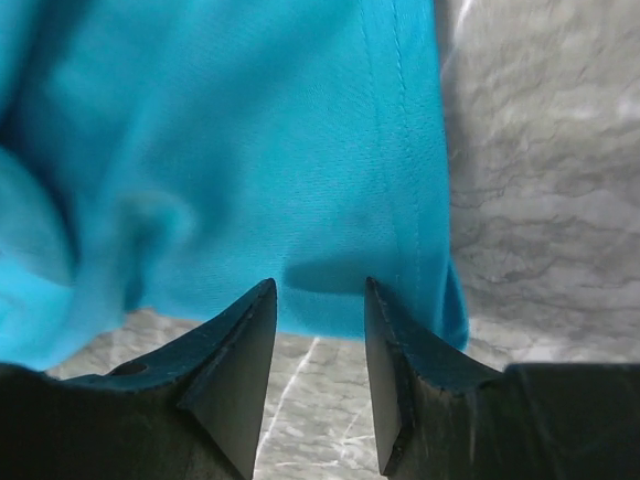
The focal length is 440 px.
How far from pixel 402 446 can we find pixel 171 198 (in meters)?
0.127

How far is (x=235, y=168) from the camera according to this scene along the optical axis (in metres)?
0.149

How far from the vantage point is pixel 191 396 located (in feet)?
0.217

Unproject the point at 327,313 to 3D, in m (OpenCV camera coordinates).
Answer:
(0.003, 0.027, 0.160)

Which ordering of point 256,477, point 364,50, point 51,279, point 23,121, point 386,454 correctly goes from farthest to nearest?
point 256,477
point 51,279
point 23,121
point 364,50
point 386,454

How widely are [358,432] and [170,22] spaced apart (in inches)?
7.20

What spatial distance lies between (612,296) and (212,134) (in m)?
0.134

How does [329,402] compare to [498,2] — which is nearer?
[498,2]

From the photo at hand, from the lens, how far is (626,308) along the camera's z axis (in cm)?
12.3

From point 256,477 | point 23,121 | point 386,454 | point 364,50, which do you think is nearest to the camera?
point 386,454

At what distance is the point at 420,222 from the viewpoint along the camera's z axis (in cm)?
13.1

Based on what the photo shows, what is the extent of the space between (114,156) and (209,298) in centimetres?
6.8

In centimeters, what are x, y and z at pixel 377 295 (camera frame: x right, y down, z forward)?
(1.7, 1.6, 12.4)

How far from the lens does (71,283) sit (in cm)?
21.1

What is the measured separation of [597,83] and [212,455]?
0.117 metres

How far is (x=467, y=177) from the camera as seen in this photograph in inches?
4.93

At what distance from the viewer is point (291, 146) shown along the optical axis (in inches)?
5.41

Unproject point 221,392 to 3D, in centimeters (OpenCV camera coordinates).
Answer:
(-1.9, 2.9, 8.2)

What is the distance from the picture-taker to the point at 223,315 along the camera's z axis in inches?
4.36

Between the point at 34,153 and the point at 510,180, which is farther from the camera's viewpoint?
the point at 34,153

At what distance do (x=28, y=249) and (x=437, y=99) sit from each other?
193 mm

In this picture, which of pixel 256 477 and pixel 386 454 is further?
pixel 256 477

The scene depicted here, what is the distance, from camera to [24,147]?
192 millimetres
